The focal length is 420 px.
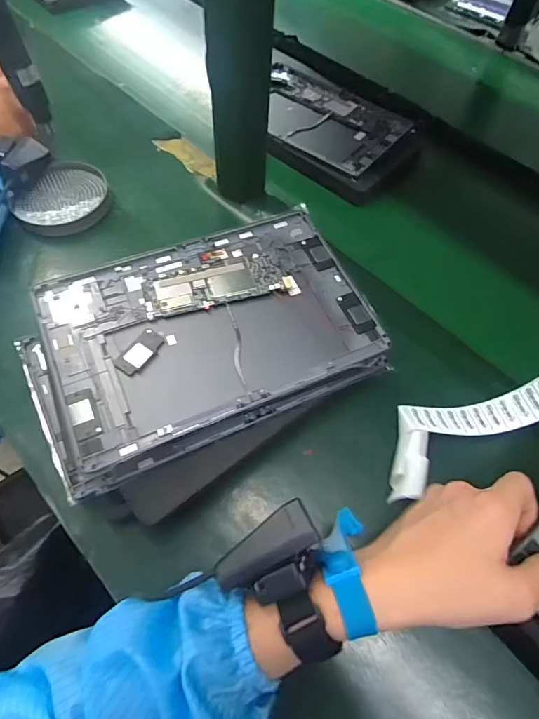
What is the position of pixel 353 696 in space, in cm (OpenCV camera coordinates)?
(7.1, 28.5, 35.7)

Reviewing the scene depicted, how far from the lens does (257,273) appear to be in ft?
1.226

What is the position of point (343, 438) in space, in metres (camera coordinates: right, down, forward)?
(0.067, 0.072, 0.382)

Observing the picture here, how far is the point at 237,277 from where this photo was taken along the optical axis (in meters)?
0.369

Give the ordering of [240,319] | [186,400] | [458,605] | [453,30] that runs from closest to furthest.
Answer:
[458,605], [186,400], [240,319], [453,30]

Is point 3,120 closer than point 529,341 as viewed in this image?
No

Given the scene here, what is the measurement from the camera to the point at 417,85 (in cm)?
97.2

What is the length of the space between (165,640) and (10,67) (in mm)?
543

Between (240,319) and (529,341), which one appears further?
(529,341)

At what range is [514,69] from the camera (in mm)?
796

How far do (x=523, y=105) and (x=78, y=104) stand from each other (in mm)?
815

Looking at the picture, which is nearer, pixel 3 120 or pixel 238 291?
pixel 238 291

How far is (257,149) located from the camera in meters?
0.474

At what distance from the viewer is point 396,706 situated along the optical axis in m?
0.344

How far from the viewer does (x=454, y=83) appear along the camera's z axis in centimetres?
89.5

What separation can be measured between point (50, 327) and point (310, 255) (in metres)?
0.232

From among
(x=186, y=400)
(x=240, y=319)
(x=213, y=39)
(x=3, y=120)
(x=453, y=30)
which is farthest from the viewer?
(x=453, y=30)

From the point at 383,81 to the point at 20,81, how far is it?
89.3 centimetres

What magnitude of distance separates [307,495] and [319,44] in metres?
1.195

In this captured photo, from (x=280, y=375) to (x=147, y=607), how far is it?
0.182 metres

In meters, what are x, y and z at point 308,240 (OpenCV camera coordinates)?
(0.037, -0.113, 0.399)

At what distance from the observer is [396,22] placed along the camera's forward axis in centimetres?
93.9

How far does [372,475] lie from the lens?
36.0 centimetres
